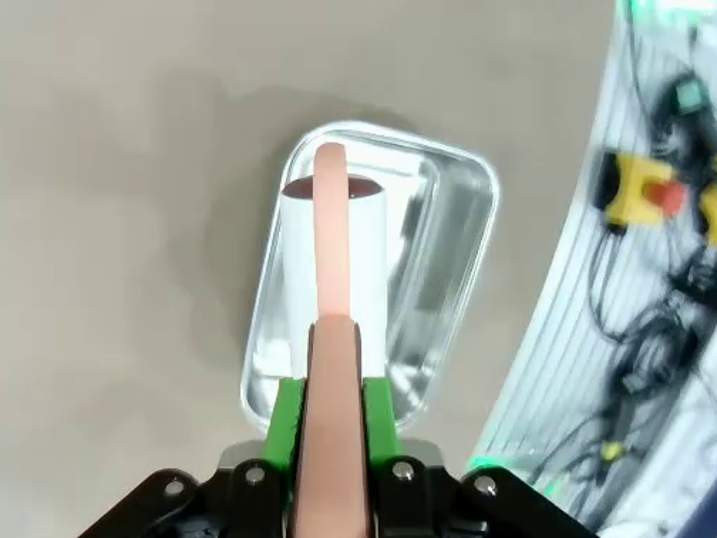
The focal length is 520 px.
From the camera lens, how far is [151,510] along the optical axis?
88 millimetres

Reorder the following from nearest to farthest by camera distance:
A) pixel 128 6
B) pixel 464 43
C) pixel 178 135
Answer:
1. pixel 128 6
2. pixel 178 135
3. pixel 464 43

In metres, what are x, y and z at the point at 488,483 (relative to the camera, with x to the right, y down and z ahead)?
(0.028, 0.045, 0.101)

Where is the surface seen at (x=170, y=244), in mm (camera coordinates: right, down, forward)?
(-112, -15, 292)

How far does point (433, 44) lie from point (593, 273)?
0.442 metres

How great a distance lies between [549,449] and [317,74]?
0.677m

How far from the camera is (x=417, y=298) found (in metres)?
0.354

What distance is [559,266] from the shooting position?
1.973 feet

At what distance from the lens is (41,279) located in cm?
27.1

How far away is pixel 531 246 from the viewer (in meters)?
0.388

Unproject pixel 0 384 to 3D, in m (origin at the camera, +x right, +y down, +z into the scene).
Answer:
(-0.240, 0.079, 0.284)

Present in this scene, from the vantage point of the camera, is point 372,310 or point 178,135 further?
point 178,135

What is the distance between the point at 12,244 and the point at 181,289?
11.0cm

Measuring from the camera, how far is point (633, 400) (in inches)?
27.02

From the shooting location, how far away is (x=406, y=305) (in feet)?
1.181

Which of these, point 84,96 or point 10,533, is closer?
point 84,96

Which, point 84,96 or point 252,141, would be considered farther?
point 252,141

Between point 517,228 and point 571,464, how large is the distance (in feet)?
1.605

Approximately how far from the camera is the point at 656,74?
55.8 centimetres

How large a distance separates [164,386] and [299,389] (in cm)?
22.4

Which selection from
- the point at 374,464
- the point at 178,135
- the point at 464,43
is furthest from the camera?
the point at 464,43

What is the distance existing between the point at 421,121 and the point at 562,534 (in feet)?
0.897

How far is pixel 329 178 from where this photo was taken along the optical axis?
0.524 ft
